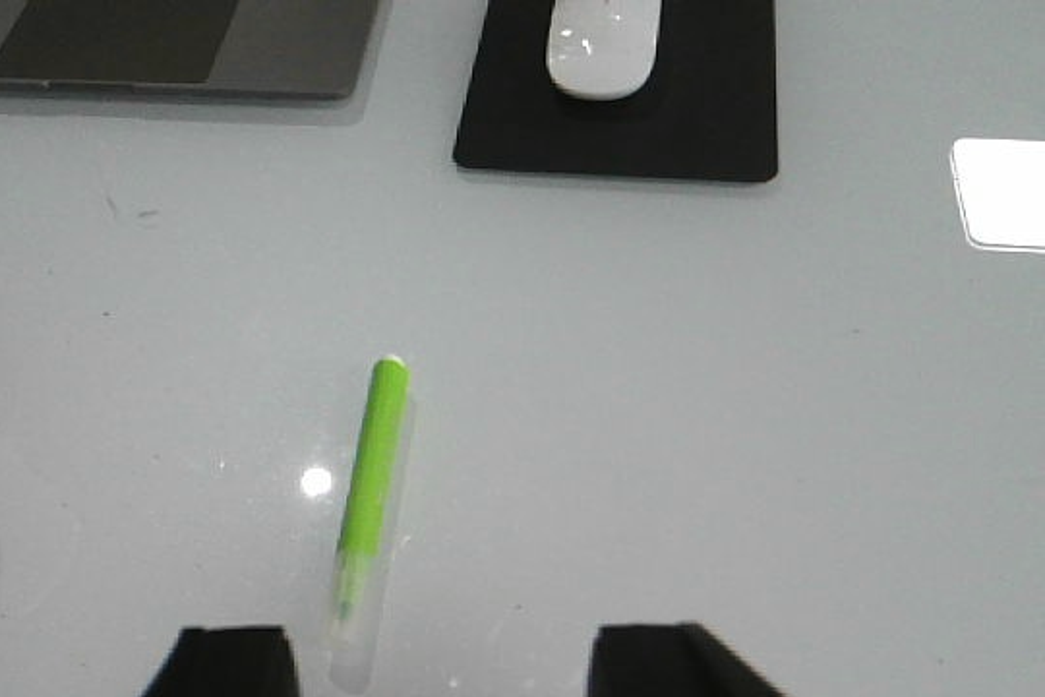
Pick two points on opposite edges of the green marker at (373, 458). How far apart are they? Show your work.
True size ≈ 12.5 cm
Edges: (345, 642), (390, 357)
Size in the image = √((390 − 345)² + (642 − 357)²) = 289 px
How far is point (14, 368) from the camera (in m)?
0.45
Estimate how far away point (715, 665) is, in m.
0.10
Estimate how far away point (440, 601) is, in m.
0.37
